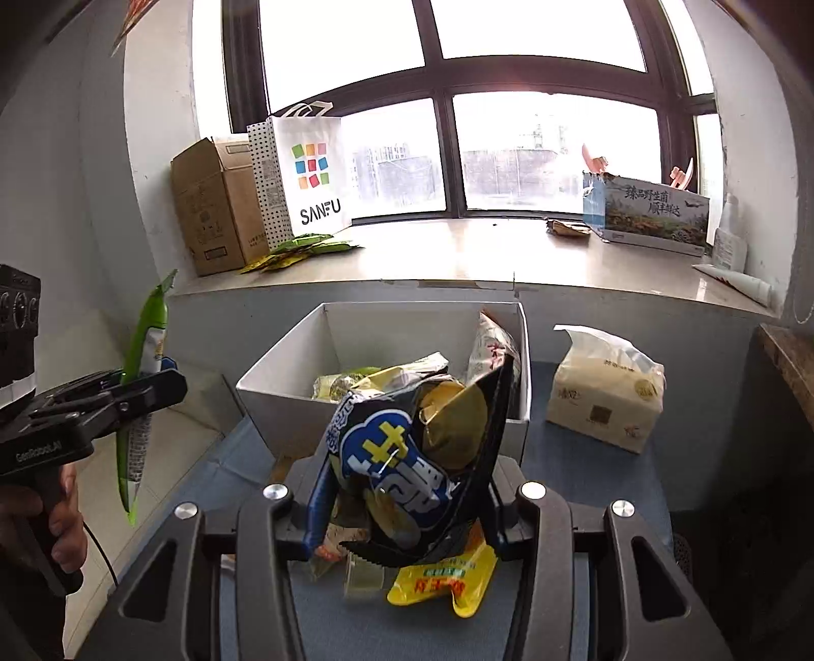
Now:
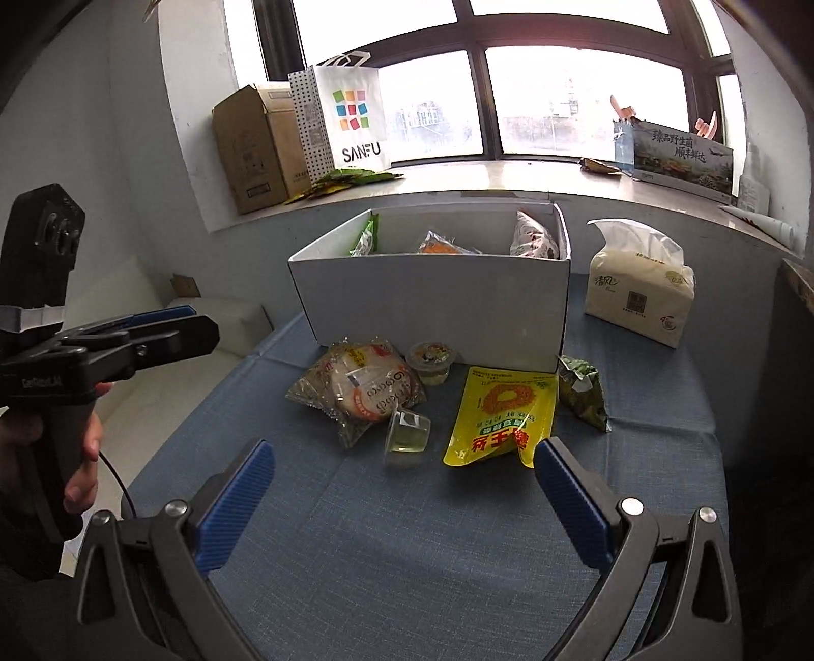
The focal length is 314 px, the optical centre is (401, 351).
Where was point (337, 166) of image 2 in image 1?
[295, 229]
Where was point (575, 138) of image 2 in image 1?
[543, 191]
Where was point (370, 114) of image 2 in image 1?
[331, 168]
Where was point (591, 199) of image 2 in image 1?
[558, 288]
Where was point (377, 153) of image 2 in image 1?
[337, 211]
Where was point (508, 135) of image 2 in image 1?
[472, 190]
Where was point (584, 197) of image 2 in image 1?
[551, 286]
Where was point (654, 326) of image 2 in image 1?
[618, 435]
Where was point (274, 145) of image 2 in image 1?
[231, 207]
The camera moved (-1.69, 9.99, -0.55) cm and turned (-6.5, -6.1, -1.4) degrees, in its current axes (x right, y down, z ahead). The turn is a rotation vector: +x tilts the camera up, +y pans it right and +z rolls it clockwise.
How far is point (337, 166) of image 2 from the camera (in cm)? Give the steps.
Match in image 1: (295, 229)
Lens distortion: too large to triangulate
Estimated depth ~ 75.8 cm
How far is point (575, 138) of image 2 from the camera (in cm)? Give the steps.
Match in image 1: (543, 191)
Lens distortion: too large to triangulate
Estimated depth ~ 68.4 cm
